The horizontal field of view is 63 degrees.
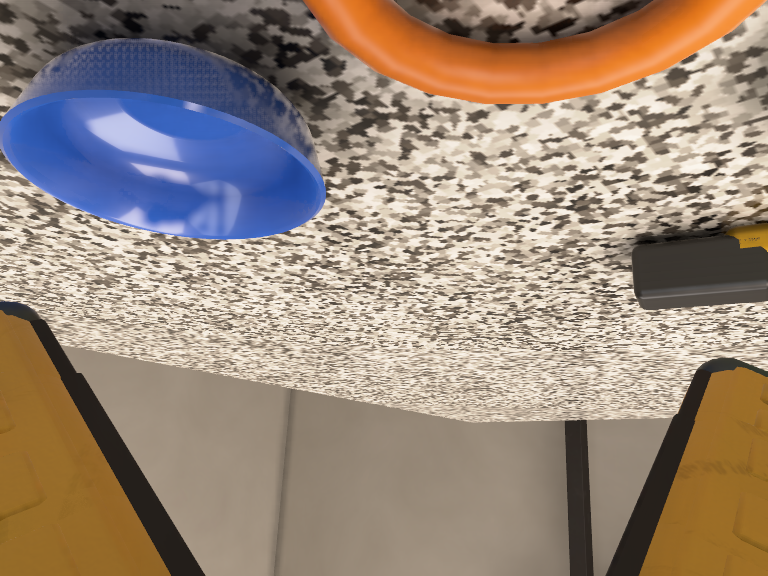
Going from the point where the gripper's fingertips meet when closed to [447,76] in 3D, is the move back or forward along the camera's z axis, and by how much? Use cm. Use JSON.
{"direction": "forward", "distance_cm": 4.3}

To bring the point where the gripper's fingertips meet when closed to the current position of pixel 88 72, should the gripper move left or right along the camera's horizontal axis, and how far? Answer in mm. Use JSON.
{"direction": "left", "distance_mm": 68}

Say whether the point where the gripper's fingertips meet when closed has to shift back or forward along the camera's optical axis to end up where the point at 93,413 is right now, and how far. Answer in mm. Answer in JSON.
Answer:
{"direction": "back", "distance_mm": 33}

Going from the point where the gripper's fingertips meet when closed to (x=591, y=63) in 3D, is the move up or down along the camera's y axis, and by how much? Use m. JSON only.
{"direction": "up", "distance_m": 0.076}

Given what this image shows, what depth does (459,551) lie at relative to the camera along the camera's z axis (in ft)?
5.707

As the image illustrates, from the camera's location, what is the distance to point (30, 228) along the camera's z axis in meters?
0.317

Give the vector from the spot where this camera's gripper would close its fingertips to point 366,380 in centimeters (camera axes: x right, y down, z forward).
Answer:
(-2.0, 8.8, 62.6)

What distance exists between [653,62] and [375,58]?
0.216 feet

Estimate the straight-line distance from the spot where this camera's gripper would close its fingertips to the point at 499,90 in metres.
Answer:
0.091

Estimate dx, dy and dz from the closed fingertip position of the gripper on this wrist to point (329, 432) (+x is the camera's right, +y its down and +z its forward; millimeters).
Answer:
(-187, 478, 2053)

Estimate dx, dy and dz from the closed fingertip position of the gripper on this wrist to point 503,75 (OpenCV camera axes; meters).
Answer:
(0.032, -0.075, 0.044)

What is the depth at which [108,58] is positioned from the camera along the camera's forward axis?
0.488 feet

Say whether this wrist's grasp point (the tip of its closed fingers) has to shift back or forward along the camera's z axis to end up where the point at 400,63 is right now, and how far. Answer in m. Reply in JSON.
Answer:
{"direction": "forward", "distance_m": 0.038}

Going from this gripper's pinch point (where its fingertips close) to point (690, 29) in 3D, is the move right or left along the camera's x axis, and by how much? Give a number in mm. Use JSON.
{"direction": "right", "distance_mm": 69}

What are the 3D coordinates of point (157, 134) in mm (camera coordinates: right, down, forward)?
(-75, -51, 208)

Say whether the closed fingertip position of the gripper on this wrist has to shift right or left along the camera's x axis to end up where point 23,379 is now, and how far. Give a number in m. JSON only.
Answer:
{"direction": "left", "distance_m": 0.047}

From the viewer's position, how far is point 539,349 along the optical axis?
20.92 inches

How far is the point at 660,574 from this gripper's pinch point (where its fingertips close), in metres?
0.058
